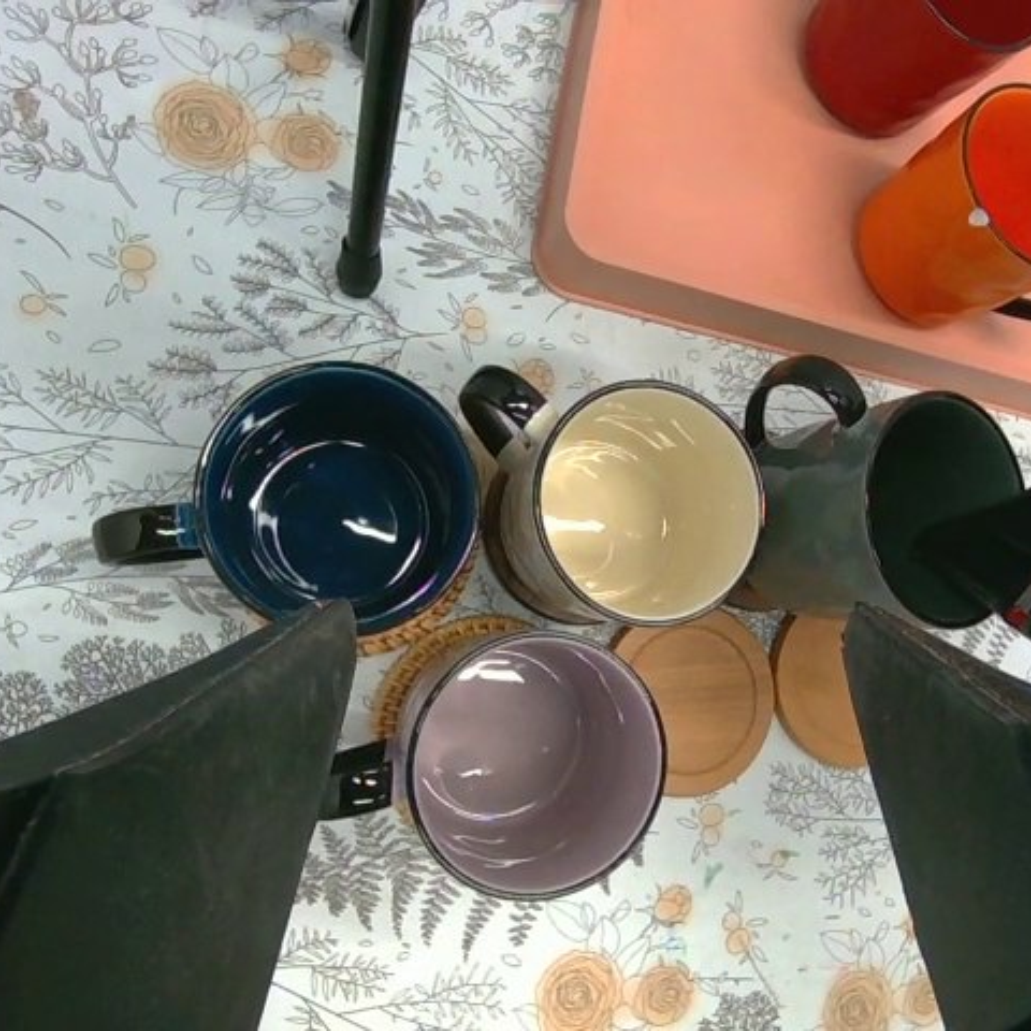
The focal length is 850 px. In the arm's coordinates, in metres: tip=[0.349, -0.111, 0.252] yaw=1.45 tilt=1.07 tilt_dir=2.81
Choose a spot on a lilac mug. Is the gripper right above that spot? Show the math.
Lilac mug: at (529, 763)
Spot straight below the gripper: (416, 642)
Offset right in the image ≈ 0.047 m
Offset up in the image ≈ -0.051 m
Image right, in the arm's axes = (cos(yaw), sin(yaw)) = (cos(1.45), sin(1.45)) = (0.121, 0.993)
Image up, in the arm's axes = (-sin(yaw), cos(yaw)) = (-0.993, 0.121)
Move = offset right * image right + offset up * image up = 0.047 * (0.121, 0.993) + (-0.051) * (-0.993, 0.121) = (0.056, 0.040) m
New position = tip + move = (0.349, -0.111) + (0.056, 0.040) = (0.405, -0.071) m
Distance to move = sqrt(0.056^2 + 0.040^2) = 0.069 m
Lined up (within 0.02 m)? 0.069 >= 0.02, so no
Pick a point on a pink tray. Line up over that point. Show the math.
Pink tray: at (690, 194)
Spot straight below the gripper: (416, 642)
Offset right in the image ≈ 0.120 m
Offset up in the image ≈ 0.218 m
Image right, in the arm's axes = (cos(yaw), sin(yaw)) = (cos(1.45), sin(1.45)) = (0.121, 0.993)
Image up, in the arm's axes = (-sin(yaw), cos(yaw)) = (-0.993, 0.121)
Move = offset right * image right + offset up * image up = 0.120 * (0.121, 0.993) + 0.218 * (-0.993, 0.121) = (-0.202, 0.146) m
New position = tip + move = (0.349, -0.111) + (-0.202, 0.146) = (0.147, 0.035) m
Distance to move = sqrt((-0.202)^2 + 0.146^2) = 0.249 m
Lined up before the move (within 0.02 m)? 0.249 >= 0.02, so no
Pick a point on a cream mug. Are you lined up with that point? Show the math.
Cream mug: at (647, 499)
Spot straight below the gripper: (416, 642)
Offset right in the image ≈ 0.098 m
Offset up in the image ≈ 0.065 m
Image right, in the arm's axes = (cos(yaw), sin(yaw)) = (cos(1.45), sin(1.45)) = (0.121, 0.993)
Image up, in the arm's axes = (-sin(yaw), cos(yaw)) = (-0.993, 0.121)
Move = offset right * image right + offset up * image up = 0.098 * (0.121, 0.993) + 0.065 * (-0.993, 0.121) = (-0.053, 0.105) m
New position = tip + move = (0.349, -0.111) + (-0.053, 0.105) = (0.296, -0.006) m
Distance to move = sqrt((-0.053)^2 + 0.105^2) = 0.118 m
Lined up (within 0.02 m)? 0.118 >= 0.02, so no
